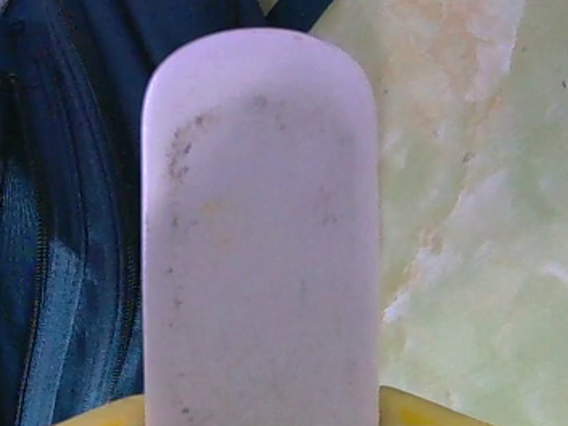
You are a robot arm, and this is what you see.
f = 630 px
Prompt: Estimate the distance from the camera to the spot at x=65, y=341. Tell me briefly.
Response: About 22.8 centimeters from the camera.

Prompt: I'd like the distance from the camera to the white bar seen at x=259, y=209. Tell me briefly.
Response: Somewhere near 7.0 centimeters.

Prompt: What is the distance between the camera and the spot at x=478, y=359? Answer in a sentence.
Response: That's 20.6 centimeters.

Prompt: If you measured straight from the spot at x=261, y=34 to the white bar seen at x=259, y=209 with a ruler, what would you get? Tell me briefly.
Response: Looks like 2.1 centimeters.

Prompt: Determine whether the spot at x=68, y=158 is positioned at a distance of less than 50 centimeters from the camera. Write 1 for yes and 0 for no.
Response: 1

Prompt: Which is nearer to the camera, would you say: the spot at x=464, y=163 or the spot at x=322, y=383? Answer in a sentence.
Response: It looks like the spot at x=322, y=383 is nearer.

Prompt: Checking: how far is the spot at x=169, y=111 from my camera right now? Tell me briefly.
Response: About 7.1 centimeters from the camera.

